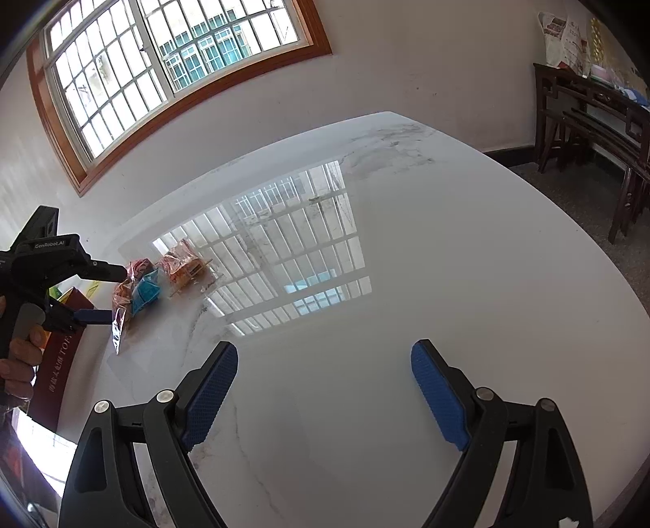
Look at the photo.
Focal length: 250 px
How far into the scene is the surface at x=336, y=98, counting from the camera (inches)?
Its depth is about 36.4 inches.
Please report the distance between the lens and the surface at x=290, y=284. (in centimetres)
Looks like 18.2 centimetres.
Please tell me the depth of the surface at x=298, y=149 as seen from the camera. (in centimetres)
Roughly 42.0 centimetres.
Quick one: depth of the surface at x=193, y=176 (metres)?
1.030 metres from the camera.
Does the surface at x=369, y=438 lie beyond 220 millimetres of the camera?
No
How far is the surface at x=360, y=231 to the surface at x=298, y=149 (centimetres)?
Around 30.4 centimetres, point to point.
